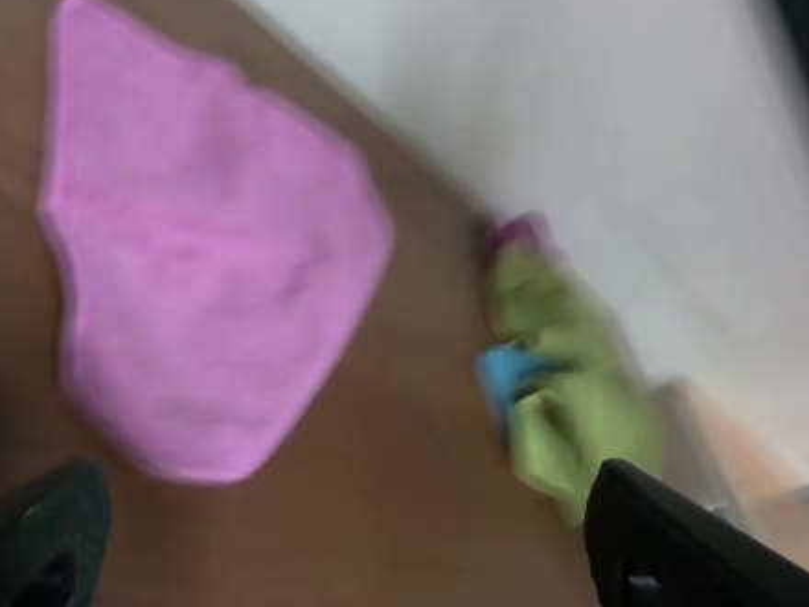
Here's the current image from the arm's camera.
Tell me how much farther the gripper must advance to line up with the cloth at (217, 223).
(A) 5.5 in (B) 10.3 in (C) 35.0 in (D) 19.0 in
Answer:
B
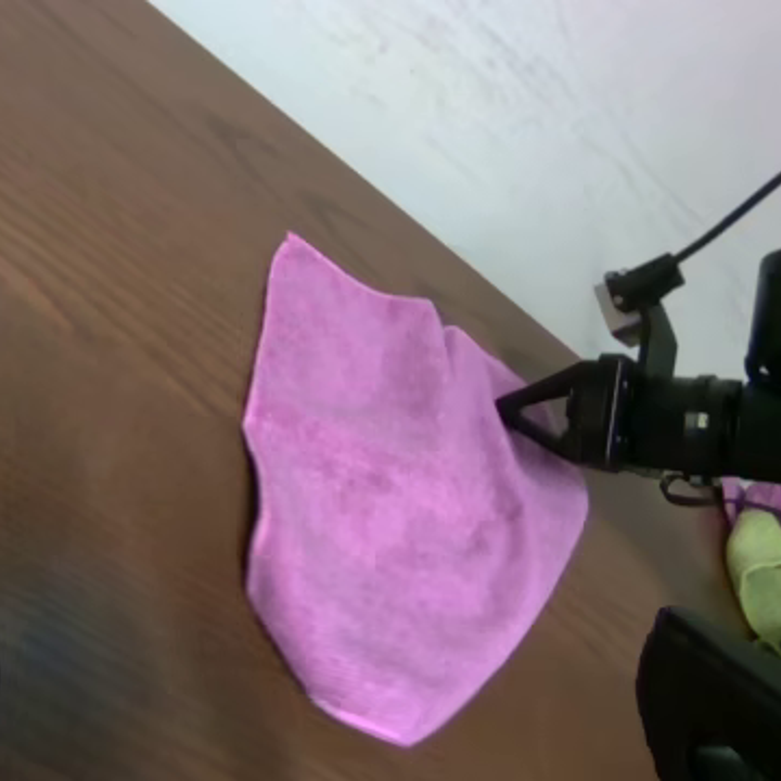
Tell me how much farther the gripper must advance to line up with the cloth at (419, 508).
(A) 6.4 in (B) 13.7 in (C) 4.4 in (D) 9.4 in
Answer:
D
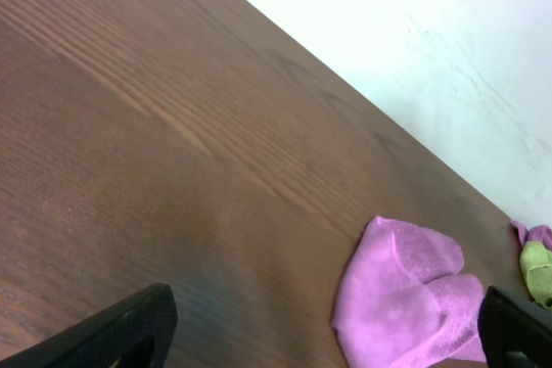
Tell me how much farther the gripper must advance to line up with the cloth at (409, 303).
(A) 13.5 in (B) 6.3 in
Answer:
B
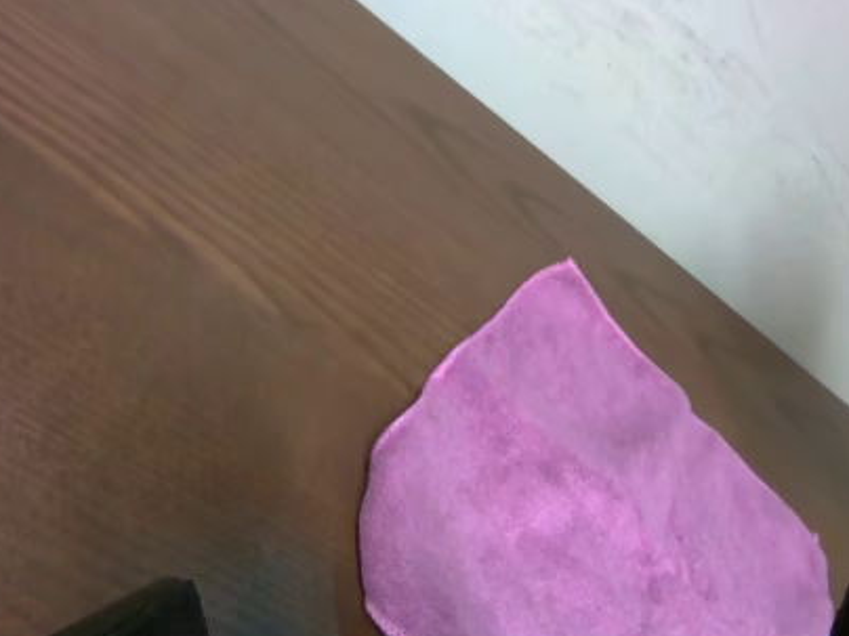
Tell me how much farther the gripper must advance to line up with the cloth at (593, 565).
(A) 14.5 in (B) 7.2 in
Answer:
B
